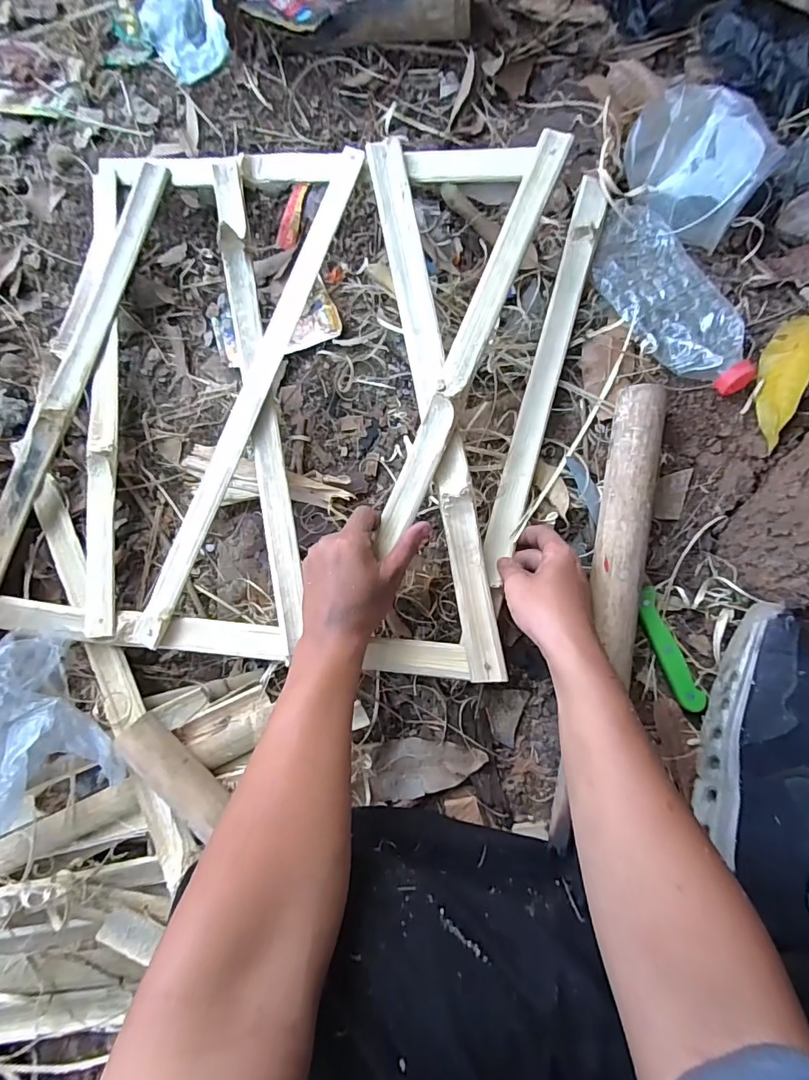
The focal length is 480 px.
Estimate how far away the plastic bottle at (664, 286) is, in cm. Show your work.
Edges: (606, 220), (744, 388)
True span ≈ 21.1 cm
Span in the image = √((744 - 606)² + (388 - 220)²) = 217 px
Distance from the camera = focal length × true span / span in the image = 480 × 21.1 / 217 = 46.7 cm
